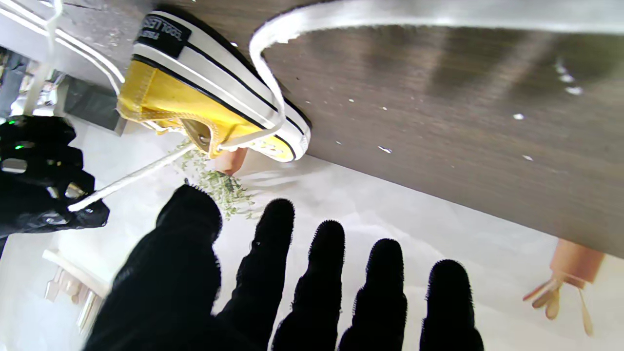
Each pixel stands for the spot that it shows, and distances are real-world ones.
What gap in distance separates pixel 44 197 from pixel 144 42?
0.137 m

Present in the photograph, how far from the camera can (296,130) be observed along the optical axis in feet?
0.899

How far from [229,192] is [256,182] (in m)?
0.074

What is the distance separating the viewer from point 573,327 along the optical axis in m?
0.414

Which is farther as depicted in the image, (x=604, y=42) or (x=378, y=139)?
(x=378, y=139)

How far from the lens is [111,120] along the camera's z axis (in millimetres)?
716

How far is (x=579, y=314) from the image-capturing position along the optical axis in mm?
412

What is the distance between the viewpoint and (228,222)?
0.641 m

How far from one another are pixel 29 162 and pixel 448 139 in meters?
0.308

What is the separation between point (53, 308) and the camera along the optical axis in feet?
2.606

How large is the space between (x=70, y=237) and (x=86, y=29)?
76.2 cm

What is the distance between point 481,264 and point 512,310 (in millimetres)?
86

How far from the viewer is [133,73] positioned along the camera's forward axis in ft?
0.513

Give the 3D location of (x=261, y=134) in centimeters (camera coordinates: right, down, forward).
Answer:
(-3.5, -4.7, 22.8)

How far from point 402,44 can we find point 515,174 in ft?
0.604

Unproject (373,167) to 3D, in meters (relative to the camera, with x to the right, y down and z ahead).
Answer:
(0.122, -0.037, 0.454)

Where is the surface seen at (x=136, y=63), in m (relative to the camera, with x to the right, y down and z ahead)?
(-0.097, -0.074, 0.155)

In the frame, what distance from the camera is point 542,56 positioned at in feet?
0.286

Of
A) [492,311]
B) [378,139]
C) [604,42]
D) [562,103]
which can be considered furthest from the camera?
[492,311]

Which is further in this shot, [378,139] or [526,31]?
[378,139]

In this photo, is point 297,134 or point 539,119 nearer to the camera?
point 539,119

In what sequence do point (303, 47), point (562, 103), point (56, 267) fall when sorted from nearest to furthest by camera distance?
point (562, 103) → point (303, 47) → point (56, 267)

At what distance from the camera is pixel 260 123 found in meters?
0.219
